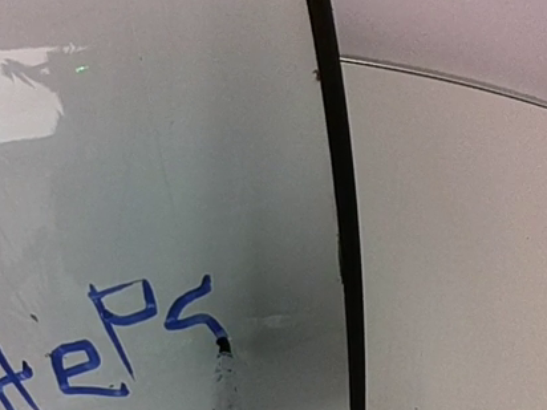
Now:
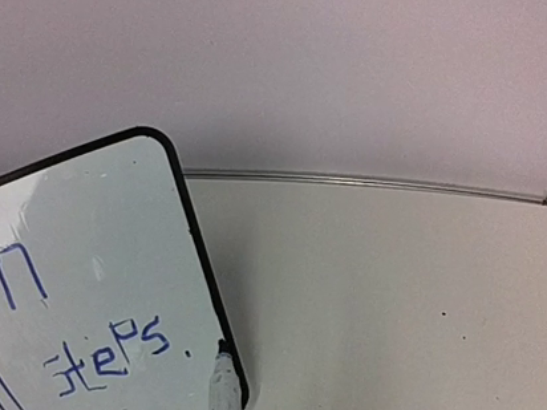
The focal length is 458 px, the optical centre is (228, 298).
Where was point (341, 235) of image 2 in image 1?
[428, 146]
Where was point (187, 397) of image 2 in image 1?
out of view
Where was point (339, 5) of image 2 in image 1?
out of view
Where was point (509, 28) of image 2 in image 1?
out of view
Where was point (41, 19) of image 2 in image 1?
out of view
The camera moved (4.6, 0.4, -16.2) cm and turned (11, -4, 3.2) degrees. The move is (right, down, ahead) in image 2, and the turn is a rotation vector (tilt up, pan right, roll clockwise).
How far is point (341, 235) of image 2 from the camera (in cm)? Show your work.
Same point in image 1: (428, 146)
Lens distortion: too large to triangulate
Estimated depth ≈ 47.8 cm
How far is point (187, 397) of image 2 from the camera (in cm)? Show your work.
Same point in image 1: out of view, so can't triangulate
Estimated depth ≈ 31.2 cm
